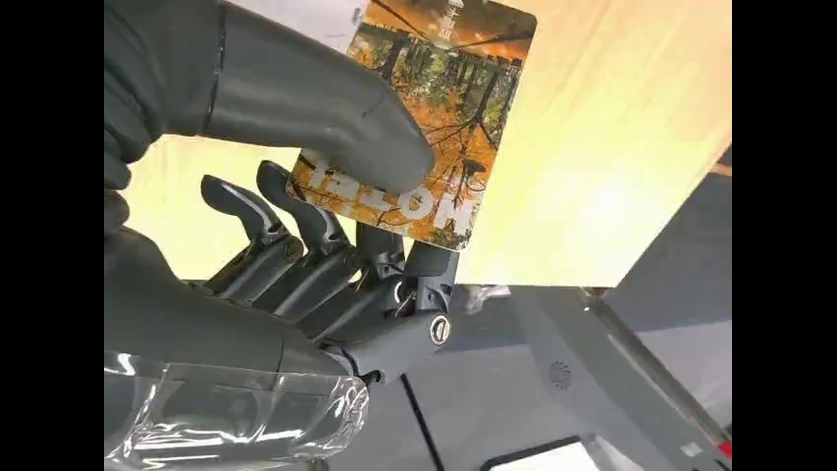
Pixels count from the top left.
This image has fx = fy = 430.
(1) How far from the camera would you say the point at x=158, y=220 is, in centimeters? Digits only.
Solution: 29.5
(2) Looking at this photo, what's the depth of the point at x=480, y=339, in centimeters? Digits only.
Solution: 201.9
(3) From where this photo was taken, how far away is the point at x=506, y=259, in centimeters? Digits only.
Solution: 46.9
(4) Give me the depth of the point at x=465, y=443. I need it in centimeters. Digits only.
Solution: 273.3
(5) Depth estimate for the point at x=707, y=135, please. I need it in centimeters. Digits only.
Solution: 47.0
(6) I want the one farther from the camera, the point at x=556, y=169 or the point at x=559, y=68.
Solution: point at x=556, y=169
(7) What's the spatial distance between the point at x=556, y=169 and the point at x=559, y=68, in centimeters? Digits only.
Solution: 10.2
